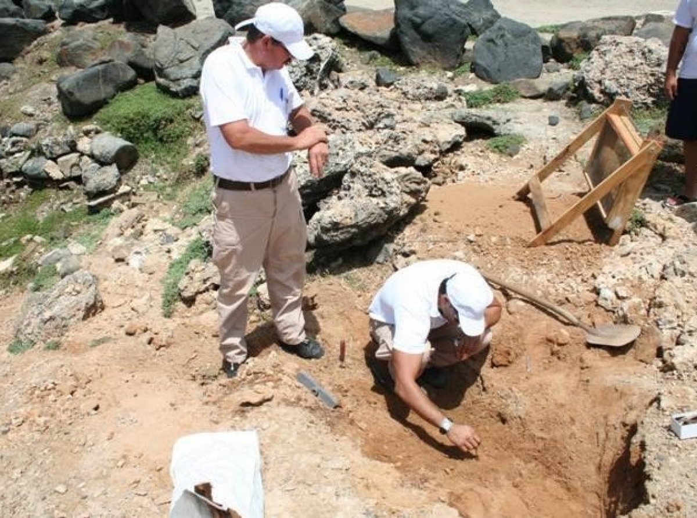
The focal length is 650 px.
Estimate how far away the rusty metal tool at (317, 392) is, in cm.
403.5
